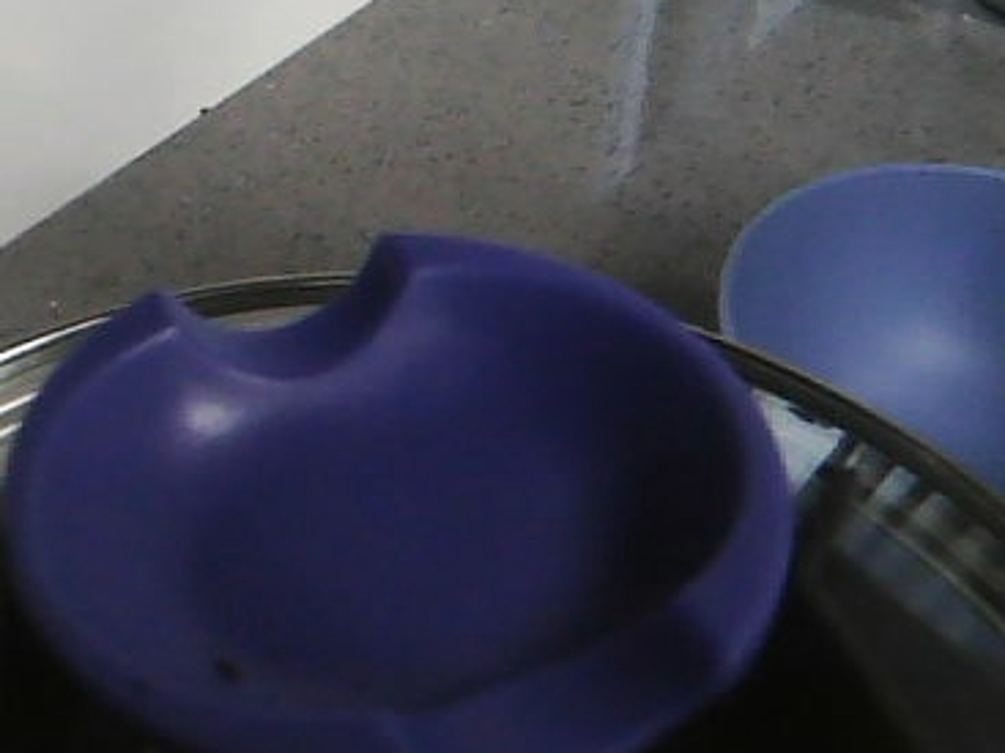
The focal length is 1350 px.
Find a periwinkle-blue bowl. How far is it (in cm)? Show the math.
Location: (423, 546)
Edges: (15, 449), (781, 584)
Span in the image = √((781 - 15)² + (584 - 449)²) = 778 px
Actual span ≈ 5.6 cm
Distance from the camera = focal length · actual span / span in the image = 1350 · 5.6 / 778 = 9.7 cm
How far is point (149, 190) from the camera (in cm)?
48.3
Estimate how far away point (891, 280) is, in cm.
40.5
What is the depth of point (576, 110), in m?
0.531
